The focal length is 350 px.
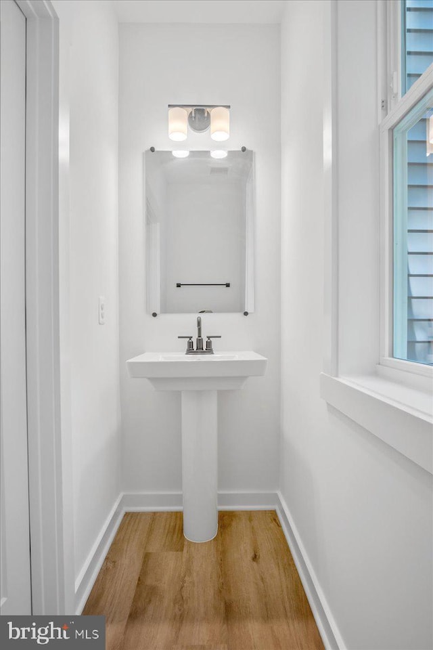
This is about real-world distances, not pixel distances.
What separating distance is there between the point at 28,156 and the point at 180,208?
101cm

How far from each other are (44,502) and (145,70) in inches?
84.2

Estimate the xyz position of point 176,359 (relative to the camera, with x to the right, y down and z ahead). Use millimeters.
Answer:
(-209, 178, 1823)

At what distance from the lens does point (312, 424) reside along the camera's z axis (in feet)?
4.40

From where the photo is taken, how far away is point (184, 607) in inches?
50.0

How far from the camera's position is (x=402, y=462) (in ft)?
2.27

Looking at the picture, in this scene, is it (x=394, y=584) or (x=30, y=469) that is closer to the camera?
(x=394, y=584)

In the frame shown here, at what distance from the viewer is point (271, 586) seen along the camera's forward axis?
136 centimetres

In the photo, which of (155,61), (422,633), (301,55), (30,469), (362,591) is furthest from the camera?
(155,61)

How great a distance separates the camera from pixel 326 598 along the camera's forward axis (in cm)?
113

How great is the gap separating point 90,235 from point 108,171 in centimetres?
48

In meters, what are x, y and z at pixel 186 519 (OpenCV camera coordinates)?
(-0.14, 0.93, 1.67)

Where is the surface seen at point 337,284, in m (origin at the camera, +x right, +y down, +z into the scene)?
(0.37, -0.12, 1.05)

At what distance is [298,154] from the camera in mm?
1556

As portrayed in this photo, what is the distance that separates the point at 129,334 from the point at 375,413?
4.79 ft

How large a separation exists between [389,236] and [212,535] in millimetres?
1507

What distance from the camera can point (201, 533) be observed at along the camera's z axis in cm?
164

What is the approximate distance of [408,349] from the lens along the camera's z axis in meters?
0.96

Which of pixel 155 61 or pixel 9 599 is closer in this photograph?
pixel 9 599

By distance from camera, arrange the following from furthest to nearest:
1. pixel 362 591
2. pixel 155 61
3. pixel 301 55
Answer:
pixel 155 61, pixel 301 55, pixel 362 591

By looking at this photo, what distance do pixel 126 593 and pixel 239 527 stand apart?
631 millimetres

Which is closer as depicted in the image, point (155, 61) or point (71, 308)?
point (71, 308)

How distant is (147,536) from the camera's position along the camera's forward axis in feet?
5.57
